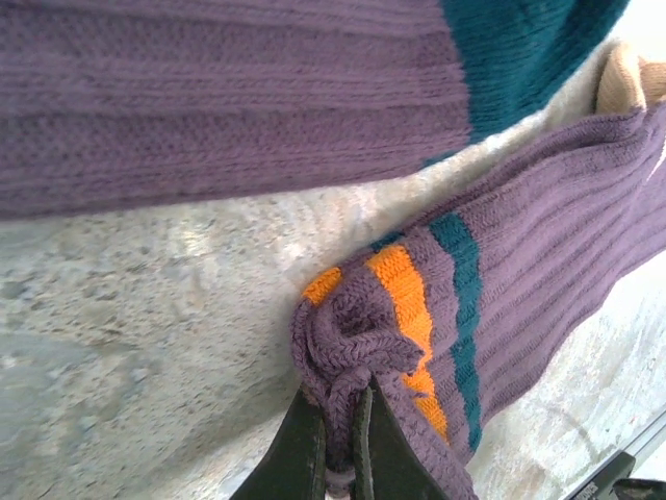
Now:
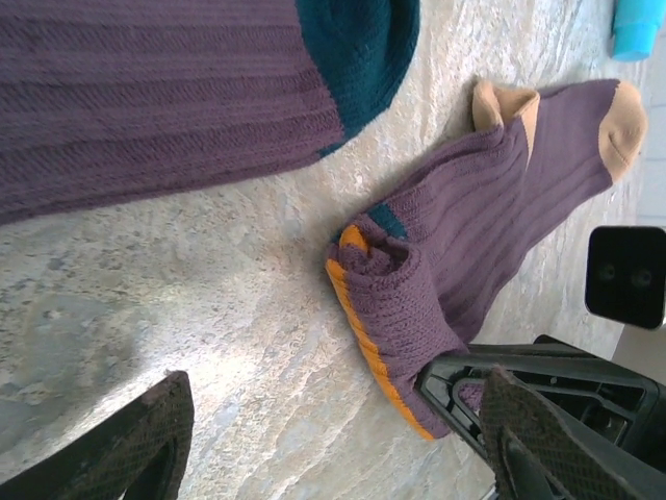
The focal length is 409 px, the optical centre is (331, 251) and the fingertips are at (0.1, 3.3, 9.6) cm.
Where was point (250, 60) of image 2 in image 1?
[351, 5]
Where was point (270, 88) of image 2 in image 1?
[373, 53]
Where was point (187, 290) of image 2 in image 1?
[208, 329]
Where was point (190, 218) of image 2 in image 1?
[226, 232]
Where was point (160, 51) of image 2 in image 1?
out of view
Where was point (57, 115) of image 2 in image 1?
[12, 61]
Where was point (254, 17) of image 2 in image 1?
out of view
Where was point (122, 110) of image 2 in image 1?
[133, 65]
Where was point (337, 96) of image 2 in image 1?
[475, 82]
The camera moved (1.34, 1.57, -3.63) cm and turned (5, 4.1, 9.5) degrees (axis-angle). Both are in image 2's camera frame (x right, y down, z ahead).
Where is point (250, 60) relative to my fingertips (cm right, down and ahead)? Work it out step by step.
In image 1: (351, 5)
Lens distortion: small
Corrected for the turn = (351, 5) rotated by (-5, -4.1, -9.5) degrees = (285, 53)
Disparity in x = 285 - 250 = 35 px
Pixels from centre = 285 - 331 = -46 px
Depth = (focal length · move right - pixels from centre · move ahead) / disparity = (409 · 1.34 - (-46) · (-3.63)) / 35 = (548.06 - 166.98) / 35 = 381.08 / 35 = 10.9 cm
Right of the camera = (x - centre x) · depth / focal length = (250 - 331) · 10.9 / 409 = -2.2 cm
Down from the camera = (y - centre y) · depth / focal length = (60 - 251) · 10.9 / 409 = -5.1 cm
Offset = (right, down, depth) - fingertips = (-2.2, -5.1, 10.9) - (0.1, 3.3, 9.6) = (-2.3, -8.4, 1.3) cm
Between the fingers? no
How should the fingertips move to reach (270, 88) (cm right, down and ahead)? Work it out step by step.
In image 1: (373, 53)
Lens distortion: small
Corrected for the turn = (373, 53) rotated by (-5, -4.1, -9.5) degrees = (314, 94)
Disparity in x = 314 - 270 = 44 px
Pixels from centre = 314 - 331 = -17 px
Depth = (focal length · move right - pixels from centre · move ahead) / disparity = (409 · 1.34 - (-17) · (-3.63)) / 44 = (548.06 - 61.71) / 44 = 486.35 / 44 = 11.1 cm
Right of the camera = (x - centre x) · depth / focal length = (270 - 331) · 11.1 / 409 = -1.7 cm
Down from the camera = (y - centre y) · depth / focal length = (88 - 251) · 11.1 / 409 = -4.4 cm
Offset = (right, down, depth) - fingertips = (-1.7, -4.4, 11.1) - (0.1, 3.3, 9.6) = (-1.8, -7.7, 1.5) cm
Between the fingers? no
